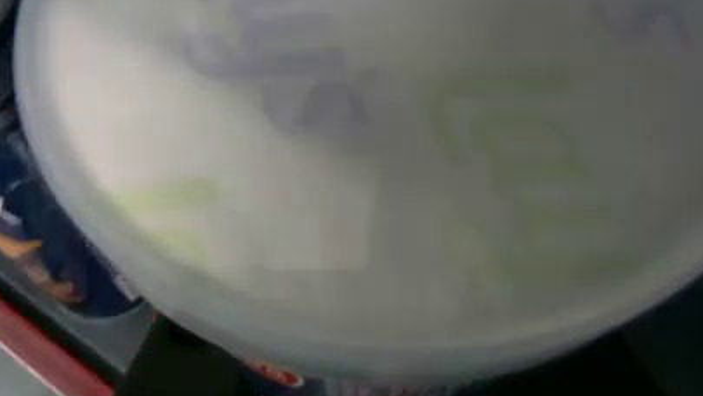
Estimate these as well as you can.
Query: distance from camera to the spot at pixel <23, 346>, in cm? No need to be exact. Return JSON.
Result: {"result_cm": 30}
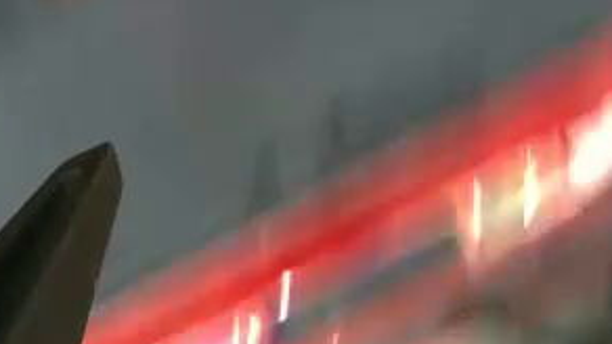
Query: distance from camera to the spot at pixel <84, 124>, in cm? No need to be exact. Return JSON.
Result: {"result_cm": 32}
